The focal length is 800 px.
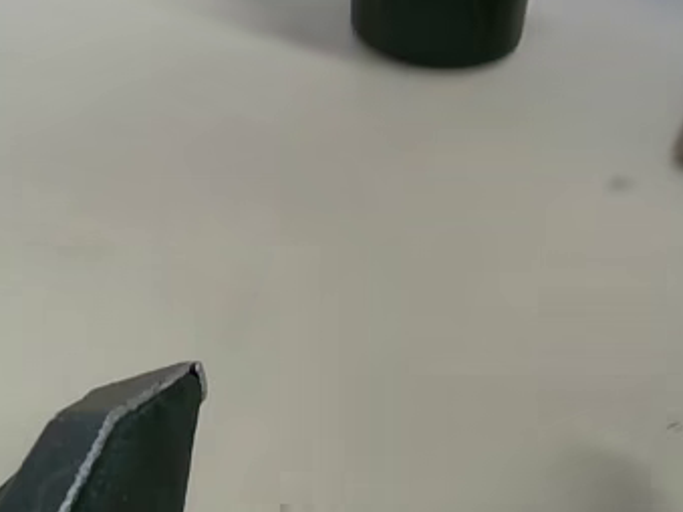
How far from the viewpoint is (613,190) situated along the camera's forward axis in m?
0.168

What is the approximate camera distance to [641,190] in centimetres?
16.8

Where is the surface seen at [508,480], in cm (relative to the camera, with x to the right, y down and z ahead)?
(2.5, 3.3, 11.3)

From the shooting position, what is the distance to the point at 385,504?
11.1cm

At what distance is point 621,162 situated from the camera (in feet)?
0.578

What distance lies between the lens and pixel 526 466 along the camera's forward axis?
11.4cm

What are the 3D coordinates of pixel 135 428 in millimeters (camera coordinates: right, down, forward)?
(-20, 17, 78)

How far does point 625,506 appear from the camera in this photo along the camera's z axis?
108 millimetres

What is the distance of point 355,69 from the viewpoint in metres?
0.206

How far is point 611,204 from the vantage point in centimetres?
16.4

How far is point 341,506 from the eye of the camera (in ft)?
0.363
